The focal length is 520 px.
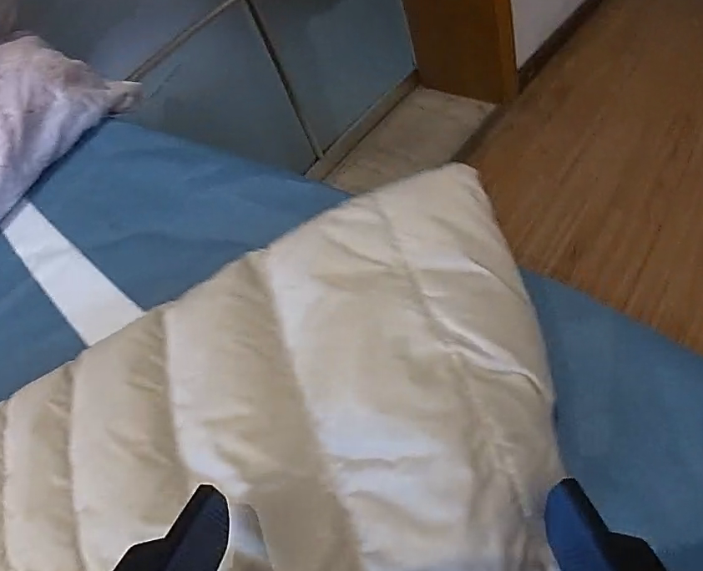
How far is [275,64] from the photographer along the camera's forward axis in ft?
3.483

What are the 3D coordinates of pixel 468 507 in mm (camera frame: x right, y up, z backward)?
(25, -48, -102)

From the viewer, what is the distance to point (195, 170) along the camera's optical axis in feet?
0.769

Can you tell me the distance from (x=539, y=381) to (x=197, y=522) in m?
0.083

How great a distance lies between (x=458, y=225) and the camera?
141mm

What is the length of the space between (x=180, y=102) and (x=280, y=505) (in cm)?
97.3

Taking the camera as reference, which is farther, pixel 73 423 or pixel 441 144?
pixel 441 144

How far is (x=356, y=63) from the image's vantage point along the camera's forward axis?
4.045 ft

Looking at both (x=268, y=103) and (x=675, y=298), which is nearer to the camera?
(x=675, y=298)

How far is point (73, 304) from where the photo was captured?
210 mm

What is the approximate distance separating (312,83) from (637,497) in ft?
3.897

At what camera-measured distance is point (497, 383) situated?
4.54 inches

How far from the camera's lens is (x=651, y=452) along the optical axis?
115 mm

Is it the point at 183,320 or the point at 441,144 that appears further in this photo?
the point at 441,144

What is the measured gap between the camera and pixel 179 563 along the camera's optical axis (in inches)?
3.12

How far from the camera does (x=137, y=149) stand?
0.863 ft

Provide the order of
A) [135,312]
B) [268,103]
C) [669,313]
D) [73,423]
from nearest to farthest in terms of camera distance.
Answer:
[73,423]
[135,312]
[669,313]
[268,103]

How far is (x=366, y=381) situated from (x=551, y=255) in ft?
3.091

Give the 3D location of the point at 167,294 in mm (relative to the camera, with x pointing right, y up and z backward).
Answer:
(-72, -2, -194)

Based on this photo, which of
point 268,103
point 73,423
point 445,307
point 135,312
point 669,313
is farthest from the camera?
point 268,103

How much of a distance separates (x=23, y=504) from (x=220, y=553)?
9.5cm

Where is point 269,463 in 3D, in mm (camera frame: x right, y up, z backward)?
(-21, -44, -122)

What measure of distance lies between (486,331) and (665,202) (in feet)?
3.551
